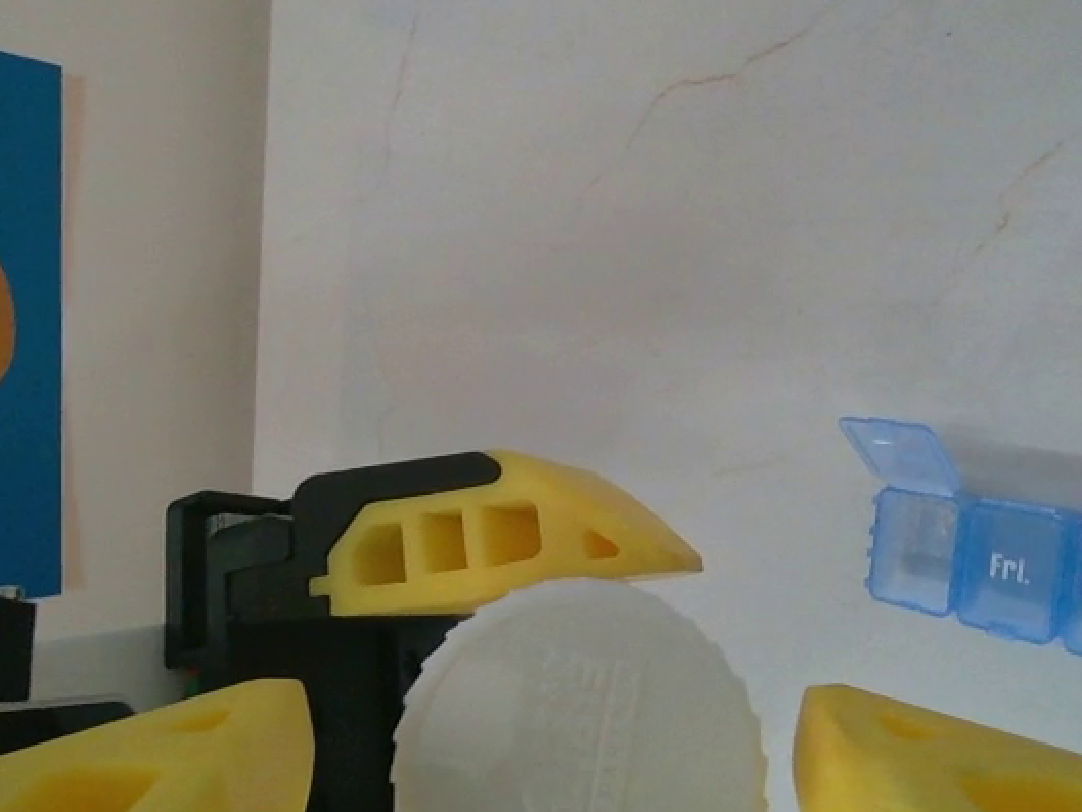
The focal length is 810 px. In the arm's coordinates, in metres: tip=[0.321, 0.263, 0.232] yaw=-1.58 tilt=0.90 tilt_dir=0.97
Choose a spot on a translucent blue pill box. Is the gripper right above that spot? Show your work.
Translucent blue pill box: at (1025, 571)
Going straight down, the gripper lands at: (553, 720)
Error right in the image ≈ -0.005 m, after correcting for the viewing angle (in raw pixels, the point is right of the landing spot)
Error up in the image ≈ -0.007 m, after correcting for the viewing angle (in raw pixels, the point is above the landing spot)
Image right, in the arm's axes = (cos(yaw), sin(yaw)) = (cos(-1.58), sin(-1.58)) = (-0.009, -1.000)
Image up, in the arm's axes = (-sin(yaw), cos(yaw)) = (1.000, -0.009)
Move = error right × image right + error up × image up = -0.005 × (-0.009, -1.000) + (-0.007) × (1.000, -0.009) = (-0.007, 0.005) m
Goal = tip + move = (0.321, 0.263) + (-0.007, 0.005) = (0.314, 0.268) m
Distance to move = √((-0.007)² + 0.005²) = 0.009 m
Lined up (within 0.02 m)? 0.009 < 0.02, so yes
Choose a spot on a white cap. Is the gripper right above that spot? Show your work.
White cap: at (579, 765)
Going straight down, the gripper lands at: (553, 720)
Error right in the image ≈ 0.008 m
Error up in the image ≈ -0.001 m
Image right, in the arm's axes = (cos(yaw), sin(yaw)) = (cos(-1.58), sin(-1.58)) = (-0.009, -1.000)
Image up, in the arm's axes = (-sin(yaw), cos(yaw)) = (1.000, -0.009)
Move = error right × image right + error up × image up = 0.008 × (-0.009, -1.000) + (-0.001) × (1.000, -0.009) = (-0.001, -0.008) m
Goal = tip + move = (0.321, 0.263) + (-0.001, -0.008) = (0.320, 0.255) m
Distance to move = √((-0.001)² + (-0.008)²) = 0.008 m
Lined up (within 0.02 m)? 0.008 < 0.02, so yes
